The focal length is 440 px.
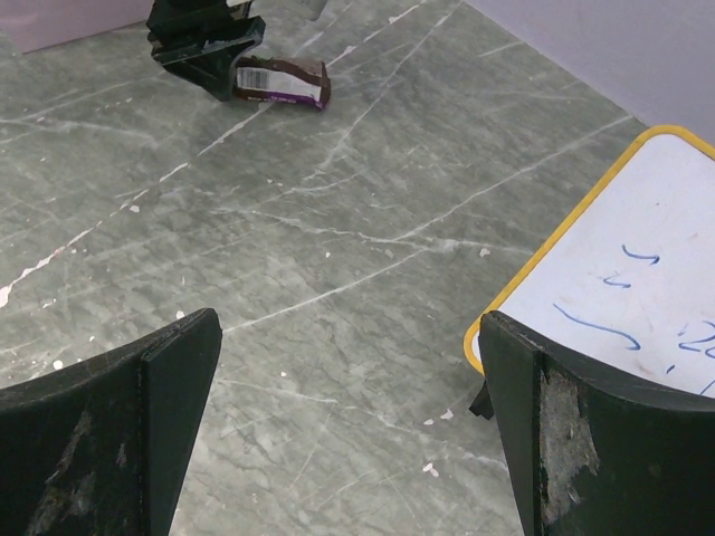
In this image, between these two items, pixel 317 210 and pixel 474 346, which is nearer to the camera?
pixel 474 346

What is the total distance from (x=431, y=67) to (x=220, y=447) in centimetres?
42.8

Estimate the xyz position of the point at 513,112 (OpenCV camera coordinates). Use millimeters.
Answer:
(158, -163, 468)

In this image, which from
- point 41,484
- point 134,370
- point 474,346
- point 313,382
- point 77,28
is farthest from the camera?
point 77,28

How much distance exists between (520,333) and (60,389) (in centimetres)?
10.5

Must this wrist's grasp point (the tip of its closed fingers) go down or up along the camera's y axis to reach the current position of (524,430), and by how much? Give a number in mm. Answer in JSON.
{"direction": "down", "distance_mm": 25}

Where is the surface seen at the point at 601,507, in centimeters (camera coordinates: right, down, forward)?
(4.2, 4.3, 7.7)

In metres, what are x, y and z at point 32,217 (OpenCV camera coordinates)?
(-0.291, -0.042, 0.380)

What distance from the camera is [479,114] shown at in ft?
1.518

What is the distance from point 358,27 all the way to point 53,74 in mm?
325

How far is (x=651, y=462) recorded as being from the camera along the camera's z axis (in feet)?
0.207

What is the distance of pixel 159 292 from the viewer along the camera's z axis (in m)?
0.362

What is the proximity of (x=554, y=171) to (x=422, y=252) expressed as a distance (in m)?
0.169

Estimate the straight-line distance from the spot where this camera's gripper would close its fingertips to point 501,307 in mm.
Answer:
193

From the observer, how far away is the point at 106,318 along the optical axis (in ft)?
1.148

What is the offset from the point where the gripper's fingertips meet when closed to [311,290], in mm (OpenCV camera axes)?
(-43, 5, 223)

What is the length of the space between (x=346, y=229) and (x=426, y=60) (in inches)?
9.13

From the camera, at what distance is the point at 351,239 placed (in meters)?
0.394

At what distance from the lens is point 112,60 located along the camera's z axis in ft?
1.496

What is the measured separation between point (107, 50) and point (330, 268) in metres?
0.344

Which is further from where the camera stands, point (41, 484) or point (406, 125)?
point (406, 125)

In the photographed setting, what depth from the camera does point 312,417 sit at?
332mm

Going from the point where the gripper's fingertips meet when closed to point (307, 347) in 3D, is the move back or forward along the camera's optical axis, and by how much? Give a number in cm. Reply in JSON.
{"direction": "forward", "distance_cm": 20.3}

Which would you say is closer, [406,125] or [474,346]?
[474,346]

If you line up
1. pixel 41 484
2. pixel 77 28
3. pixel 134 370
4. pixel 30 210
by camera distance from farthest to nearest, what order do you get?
pixel 77 28 > pixel 30 210 > pixel 134 370 > pixel 41 484

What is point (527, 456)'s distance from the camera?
108mm

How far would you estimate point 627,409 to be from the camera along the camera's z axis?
0.227ft
